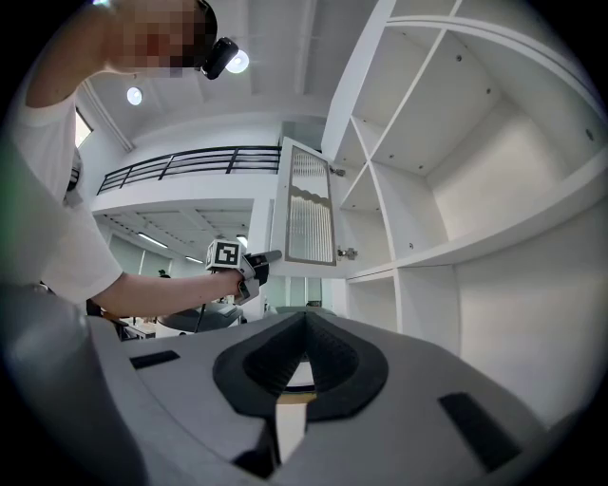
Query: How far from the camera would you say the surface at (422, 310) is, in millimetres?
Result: The depth is 248mm.
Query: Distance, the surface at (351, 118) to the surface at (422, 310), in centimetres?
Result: About 73.3cm.
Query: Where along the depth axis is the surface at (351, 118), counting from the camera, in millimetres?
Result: It's about 490mm away.
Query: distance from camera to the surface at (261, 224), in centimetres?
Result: Around 170.0cm.
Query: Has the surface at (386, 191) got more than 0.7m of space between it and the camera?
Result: no
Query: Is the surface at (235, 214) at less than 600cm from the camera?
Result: yes
